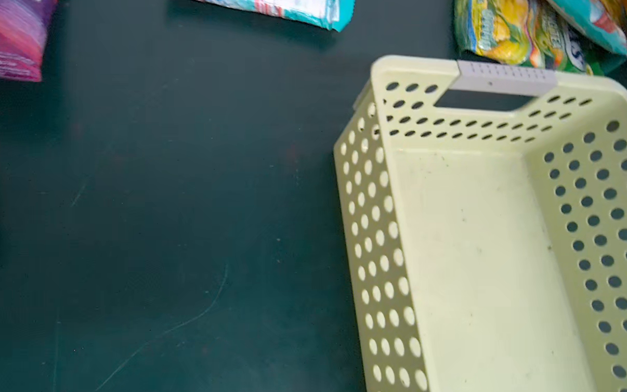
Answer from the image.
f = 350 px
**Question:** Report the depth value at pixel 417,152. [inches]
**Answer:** 12.5 in

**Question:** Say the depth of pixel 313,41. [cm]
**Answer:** 33.2 cm

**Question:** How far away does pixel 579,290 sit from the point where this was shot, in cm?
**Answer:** 30.6 cm

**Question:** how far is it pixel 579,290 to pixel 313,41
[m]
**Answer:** 0.288 m

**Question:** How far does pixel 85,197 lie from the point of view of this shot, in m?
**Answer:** 0.216 m

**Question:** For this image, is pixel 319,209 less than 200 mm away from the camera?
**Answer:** No

